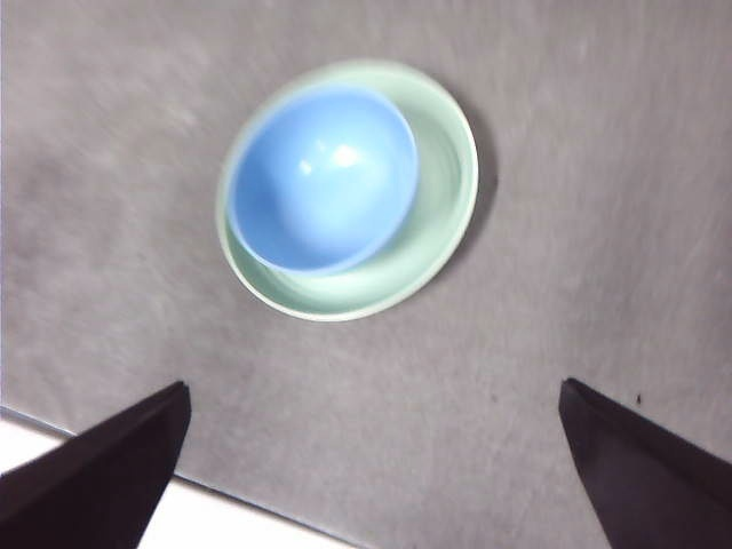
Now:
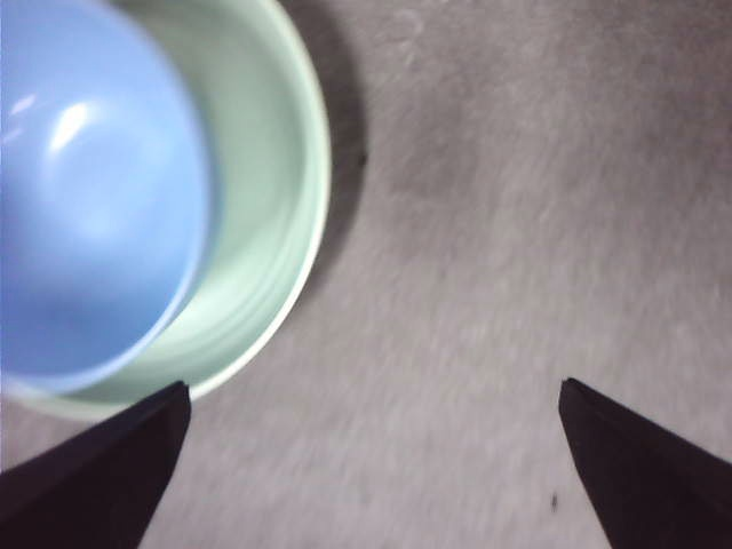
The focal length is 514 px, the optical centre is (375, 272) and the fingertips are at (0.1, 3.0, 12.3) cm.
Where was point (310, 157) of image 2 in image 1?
[465, 177]
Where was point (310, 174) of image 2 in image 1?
[464, 187]
